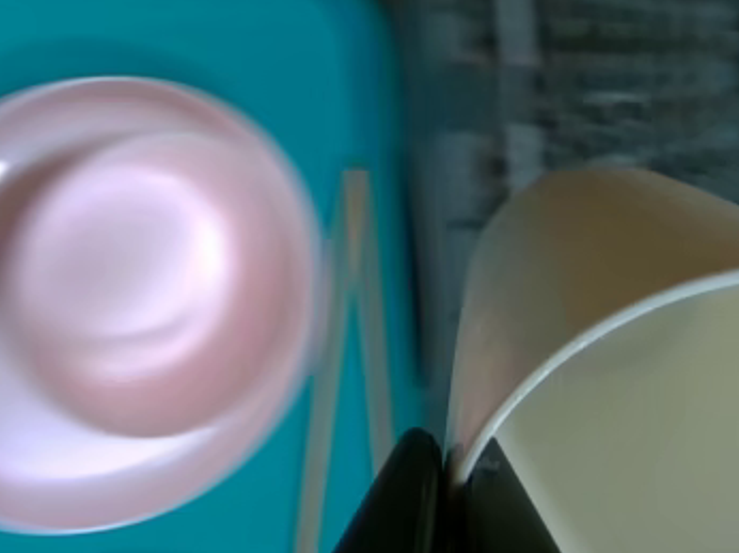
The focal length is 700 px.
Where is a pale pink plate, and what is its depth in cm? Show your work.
Pixel: (77, 302)
Endpoints: (79, 80), (79, 530)
Apparent span = 530 - 80 = 450 px
True span ≈ 18.0 cm
Distance from the camera = focal length × true span / apparent span = 700 × 18.0 / 450 = 28.0 cm
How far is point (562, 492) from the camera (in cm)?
12.9
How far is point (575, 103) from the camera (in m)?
0.493
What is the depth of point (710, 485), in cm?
12.5
